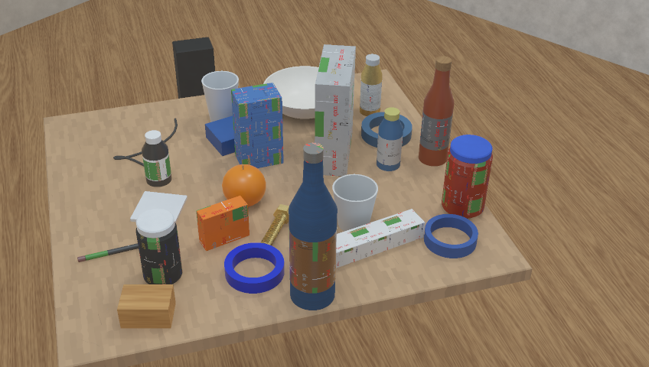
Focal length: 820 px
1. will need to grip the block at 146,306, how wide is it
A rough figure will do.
approx. 0.1 meters
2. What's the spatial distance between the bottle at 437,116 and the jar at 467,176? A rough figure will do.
approx. 0.2 meters
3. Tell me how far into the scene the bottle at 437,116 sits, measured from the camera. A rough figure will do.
approx. 1.6 meters
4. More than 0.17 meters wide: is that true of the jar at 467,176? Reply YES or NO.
NO
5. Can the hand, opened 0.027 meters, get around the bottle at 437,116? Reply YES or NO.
NO
